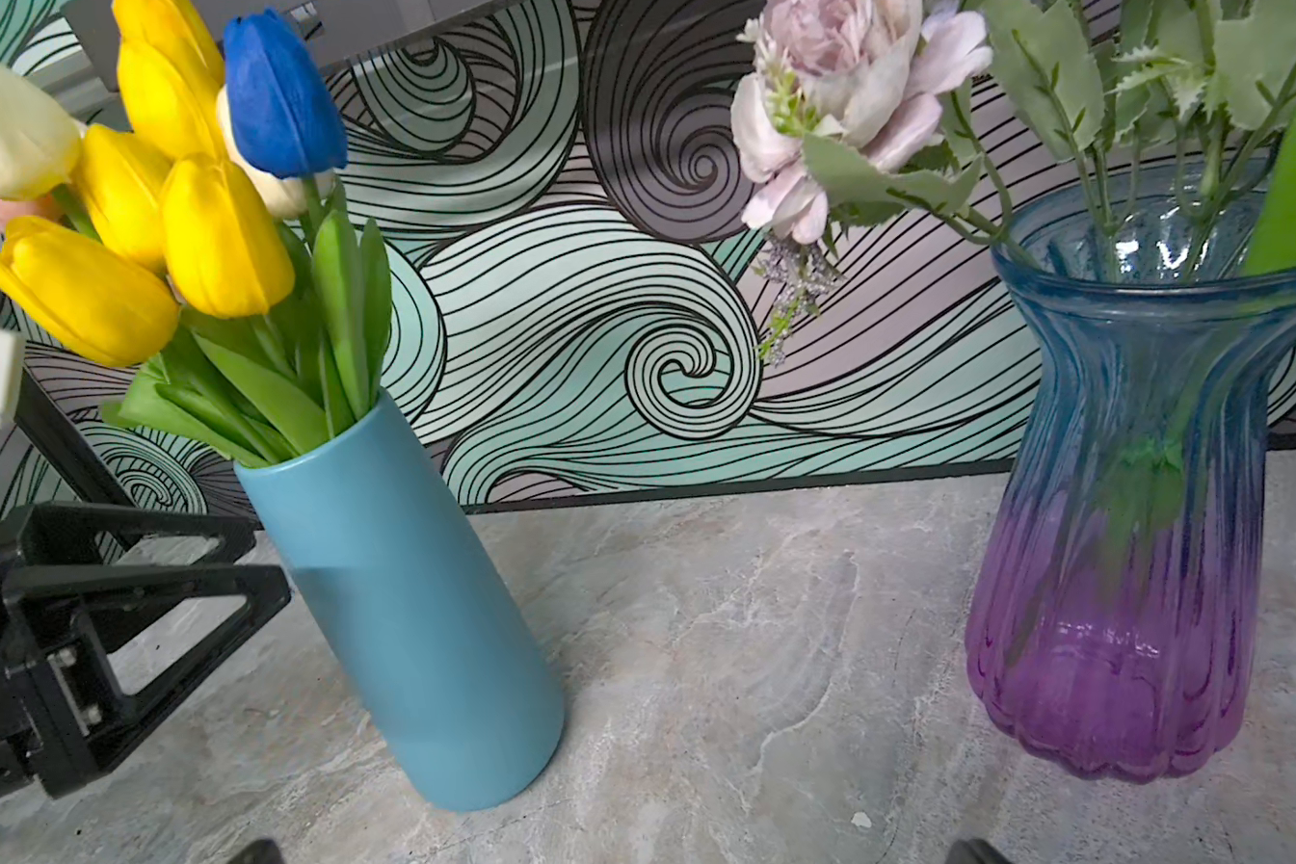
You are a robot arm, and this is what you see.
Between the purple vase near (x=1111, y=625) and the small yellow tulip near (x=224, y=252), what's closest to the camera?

The small yellow tulip.

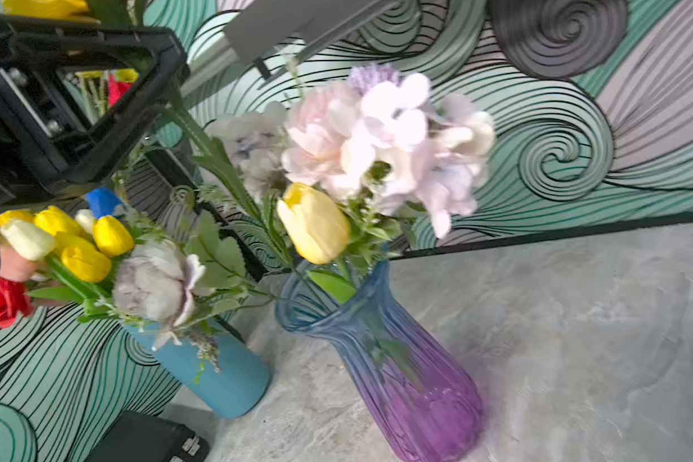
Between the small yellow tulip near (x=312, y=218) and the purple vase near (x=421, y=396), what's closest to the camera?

The small yellow tulip.

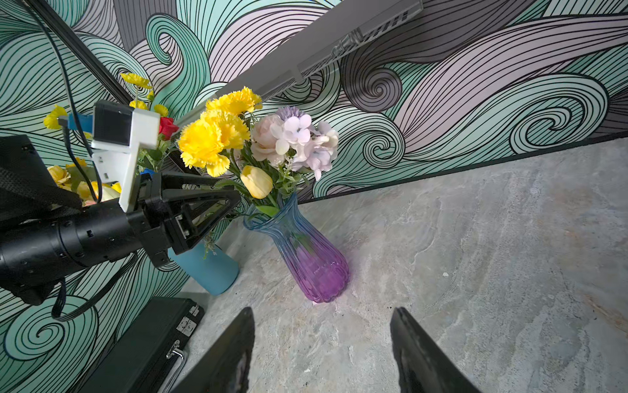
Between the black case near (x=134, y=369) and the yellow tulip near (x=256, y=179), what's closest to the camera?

The yellow tulip.

